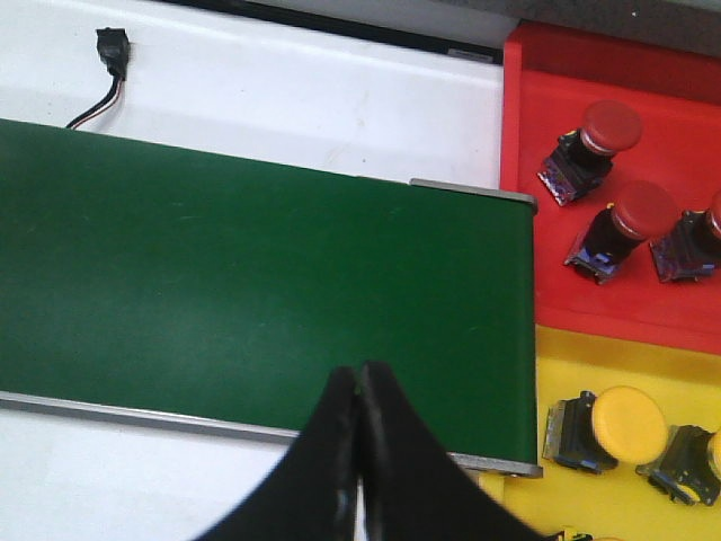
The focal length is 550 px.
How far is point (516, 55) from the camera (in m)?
0.44
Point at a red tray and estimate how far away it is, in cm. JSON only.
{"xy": [561, 70], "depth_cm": 46.2}
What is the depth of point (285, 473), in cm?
7.5
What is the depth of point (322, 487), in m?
0.07
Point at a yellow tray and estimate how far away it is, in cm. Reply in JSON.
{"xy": [614, 504], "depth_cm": 33.4}
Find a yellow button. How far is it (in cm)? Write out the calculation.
Location: (629, 423)
Opposite edges: (629, 387), (629, 462)
Size in the image = 462 - 387 = 75 px
Actual size ≈ 3.7 cm
Depth = focal length * actual size / size in the image = 550 * 3.7 / 75 = 27.1 cm
